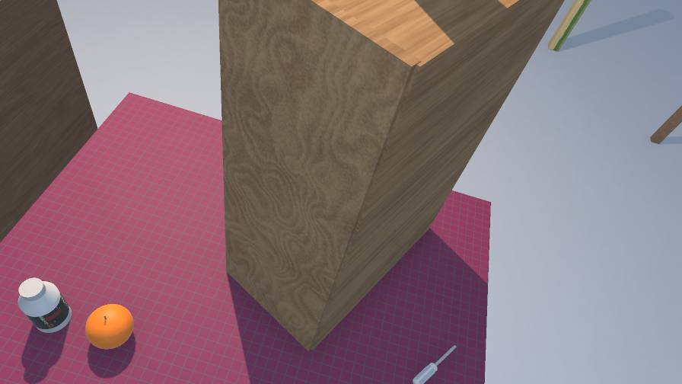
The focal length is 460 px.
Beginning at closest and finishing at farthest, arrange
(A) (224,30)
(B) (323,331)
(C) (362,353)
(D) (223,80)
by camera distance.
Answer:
(A) (224,30) < (D) (223,80) < (B) (323,331) < (C) (362,353)

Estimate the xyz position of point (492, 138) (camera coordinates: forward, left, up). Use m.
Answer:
(2.528, -0.823, 0.292)

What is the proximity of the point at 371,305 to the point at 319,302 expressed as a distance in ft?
0.756

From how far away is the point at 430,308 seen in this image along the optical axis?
33.90 inches

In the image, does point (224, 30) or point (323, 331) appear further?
point (323, 331)

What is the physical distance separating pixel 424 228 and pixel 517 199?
60.83 inches

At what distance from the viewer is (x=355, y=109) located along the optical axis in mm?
382

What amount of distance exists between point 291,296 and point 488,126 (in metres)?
0.402

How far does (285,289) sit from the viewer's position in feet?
2.274

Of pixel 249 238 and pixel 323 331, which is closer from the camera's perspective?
pixel 249 238

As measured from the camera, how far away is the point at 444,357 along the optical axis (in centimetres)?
79.6

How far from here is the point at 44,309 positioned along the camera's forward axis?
26.23 inches

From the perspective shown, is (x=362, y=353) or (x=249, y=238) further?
(x=362, y=353)

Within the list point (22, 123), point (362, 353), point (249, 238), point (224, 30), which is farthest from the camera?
point (22, 123)

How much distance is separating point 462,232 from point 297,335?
424 millimetres

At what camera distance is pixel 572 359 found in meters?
1.808

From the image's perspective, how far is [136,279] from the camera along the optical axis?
795 millimetres

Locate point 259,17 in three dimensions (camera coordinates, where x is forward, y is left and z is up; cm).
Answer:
(40.1, 7.0, 15.0)

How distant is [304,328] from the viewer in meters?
0.729

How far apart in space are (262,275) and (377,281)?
0.235m

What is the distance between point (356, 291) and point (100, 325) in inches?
15.12

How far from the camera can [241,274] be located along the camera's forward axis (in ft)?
2.585

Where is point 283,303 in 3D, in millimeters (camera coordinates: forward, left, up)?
(730, 90, -175)
